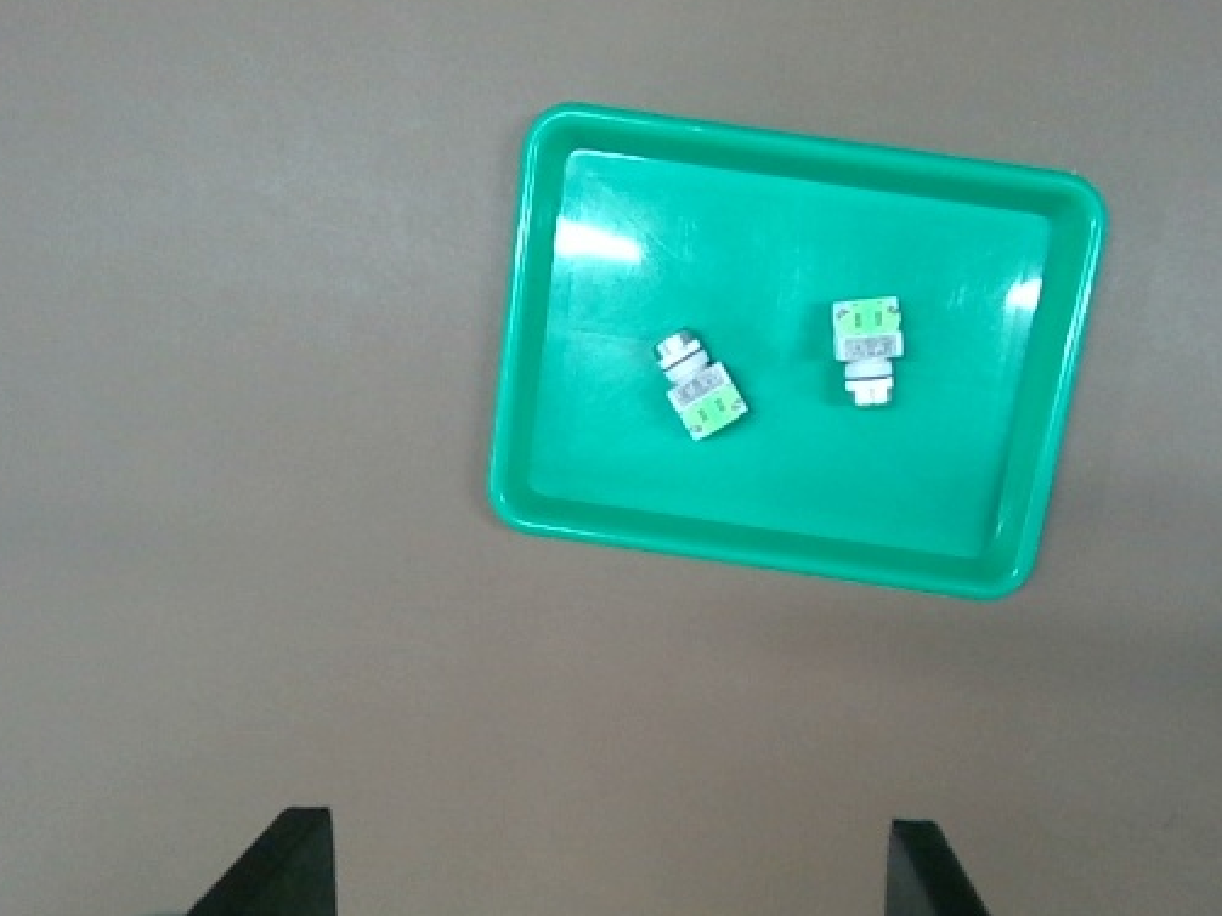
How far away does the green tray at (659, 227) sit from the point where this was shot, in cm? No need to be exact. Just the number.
57

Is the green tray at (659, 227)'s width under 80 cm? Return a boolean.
true

